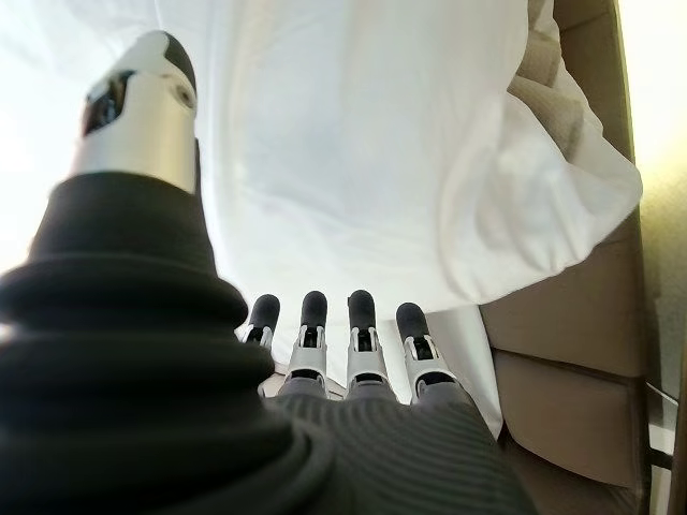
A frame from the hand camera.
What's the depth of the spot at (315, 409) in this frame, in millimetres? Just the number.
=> 75
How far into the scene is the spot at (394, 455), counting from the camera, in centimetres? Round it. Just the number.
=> 6
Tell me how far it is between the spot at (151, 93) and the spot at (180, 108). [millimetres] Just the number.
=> 6
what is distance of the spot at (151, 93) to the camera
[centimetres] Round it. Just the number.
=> 6
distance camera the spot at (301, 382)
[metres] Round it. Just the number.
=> 0.10
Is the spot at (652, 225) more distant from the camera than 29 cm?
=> Yes
